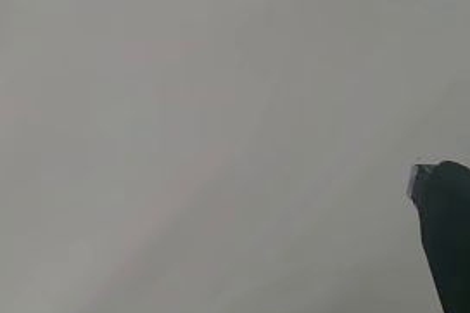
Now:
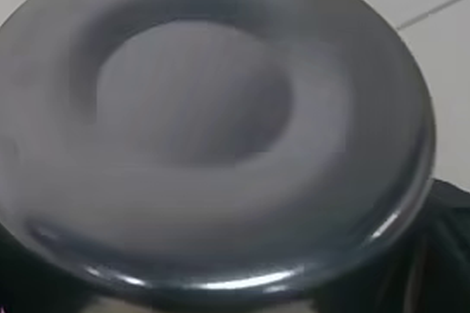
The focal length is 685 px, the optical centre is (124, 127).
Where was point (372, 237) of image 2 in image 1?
on the gripper
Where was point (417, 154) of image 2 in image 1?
on the gripper
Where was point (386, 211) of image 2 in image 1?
on the gripper
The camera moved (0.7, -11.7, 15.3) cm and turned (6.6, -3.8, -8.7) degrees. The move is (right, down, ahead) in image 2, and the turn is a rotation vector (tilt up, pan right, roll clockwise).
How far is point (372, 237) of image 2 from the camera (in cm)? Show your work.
In image 1: it moves with the camera, so can't triangulate
Depth by eye: about 6.3 cm
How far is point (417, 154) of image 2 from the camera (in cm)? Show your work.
In image 1: it moves with the camera, so can't triangulate
Depth by eye: about 6.8 cm
